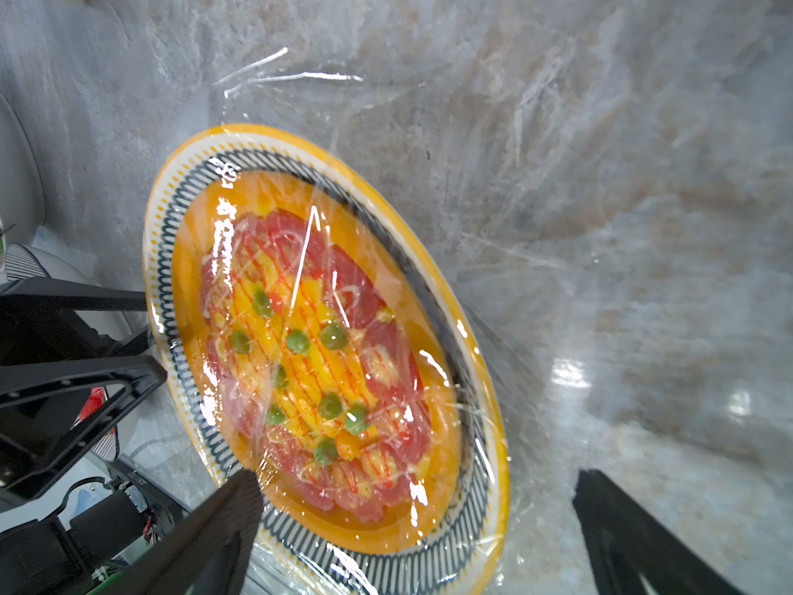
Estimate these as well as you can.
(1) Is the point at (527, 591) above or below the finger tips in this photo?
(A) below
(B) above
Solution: A
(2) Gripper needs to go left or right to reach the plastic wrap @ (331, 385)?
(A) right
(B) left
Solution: B
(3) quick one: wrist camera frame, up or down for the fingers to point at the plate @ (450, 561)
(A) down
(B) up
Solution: A
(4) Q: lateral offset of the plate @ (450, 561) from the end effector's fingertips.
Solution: Right by 0.009 m.
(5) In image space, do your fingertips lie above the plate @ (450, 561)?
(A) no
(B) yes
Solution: B
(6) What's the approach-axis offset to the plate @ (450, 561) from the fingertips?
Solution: 0.011 m.
